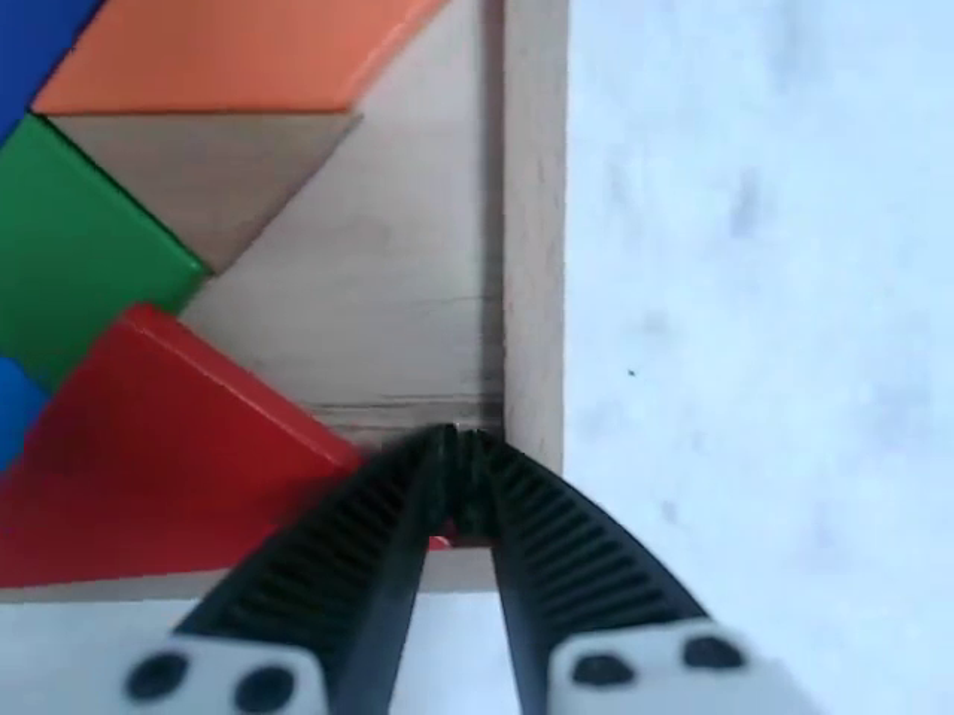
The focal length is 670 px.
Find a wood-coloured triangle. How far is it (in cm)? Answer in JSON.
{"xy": [210, 170], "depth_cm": 11.1}
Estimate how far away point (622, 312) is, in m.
0.122
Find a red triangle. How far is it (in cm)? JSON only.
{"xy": [151, 464], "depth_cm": 12.5}
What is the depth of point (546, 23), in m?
0.109
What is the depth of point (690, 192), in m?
0.117
